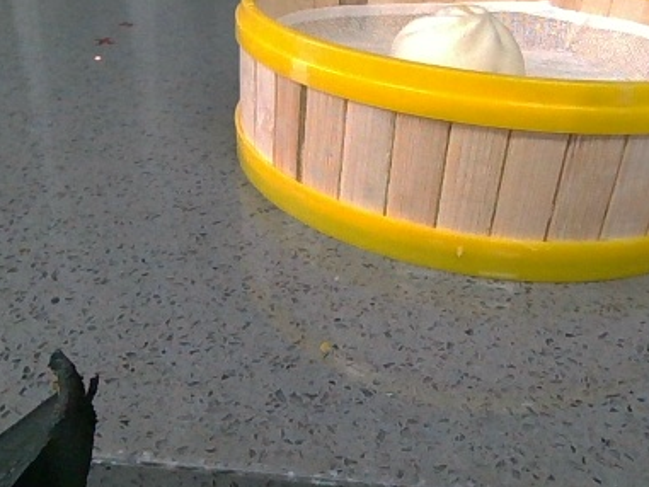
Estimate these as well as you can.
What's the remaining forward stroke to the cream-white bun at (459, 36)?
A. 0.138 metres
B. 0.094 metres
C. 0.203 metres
C
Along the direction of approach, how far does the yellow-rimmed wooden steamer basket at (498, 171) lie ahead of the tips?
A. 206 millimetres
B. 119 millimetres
B
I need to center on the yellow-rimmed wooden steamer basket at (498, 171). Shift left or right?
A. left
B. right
B
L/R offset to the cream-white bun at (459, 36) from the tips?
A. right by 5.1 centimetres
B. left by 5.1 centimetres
A
